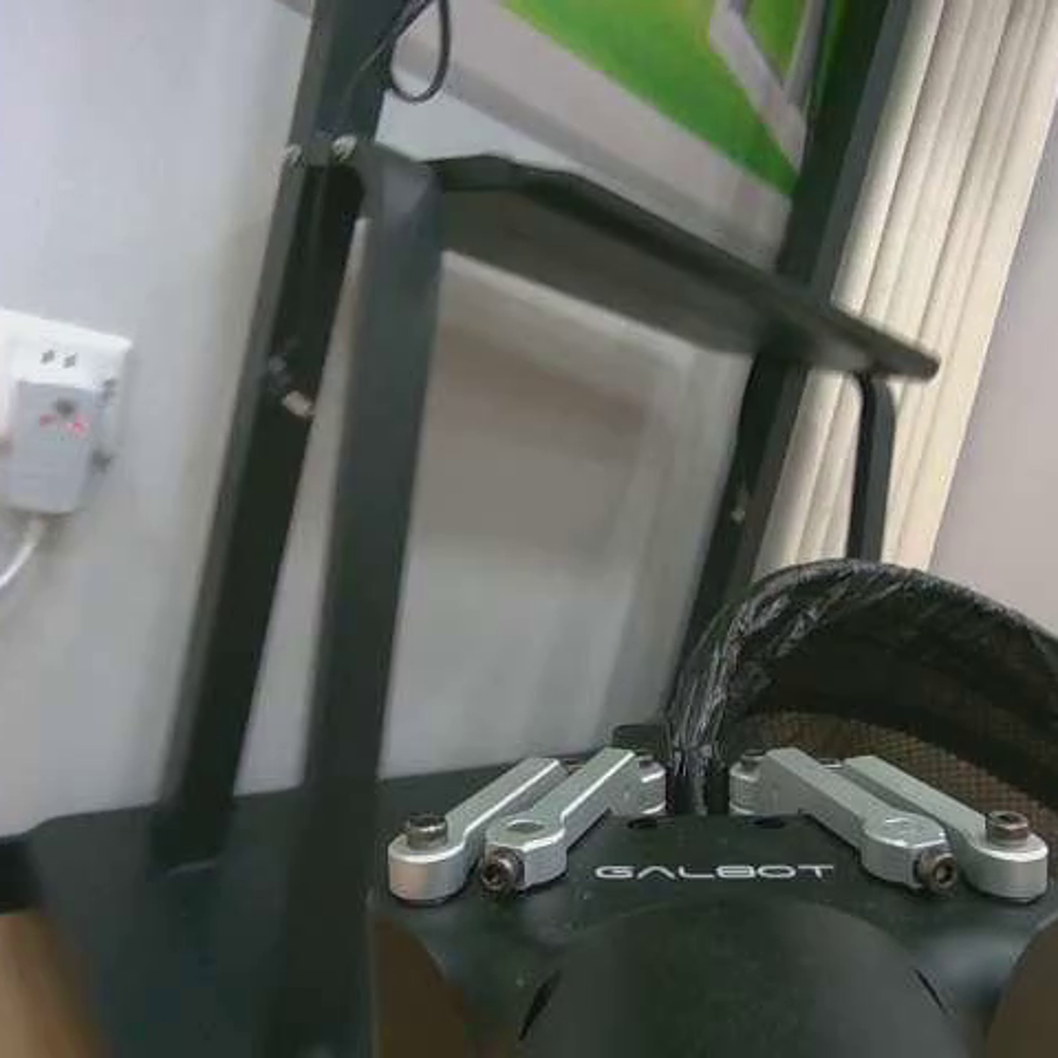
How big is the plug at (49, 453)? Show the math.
Physical size ≈ 8.5 cm
Edge pixels: (41, 511), (61, 383)
Size in the image = sqrt((61 - 41)^2 + (511 - 383)^2) = 130 px
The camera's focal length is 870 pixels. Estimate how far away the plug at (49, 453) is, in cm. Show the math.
Depth = focal length * physical size / size in the image = 870 * 8.5 / 130 = 56.9 cm
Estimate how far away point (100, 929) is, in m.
0.527
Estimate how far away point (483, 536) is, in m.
0.875
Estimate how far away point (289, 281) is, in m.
0.547
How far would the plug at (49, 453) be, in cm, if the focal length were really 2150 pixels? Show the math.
Depth = focal length * physical size / size in the image = 2150 * 8.5 / 130 = 140.6 cm
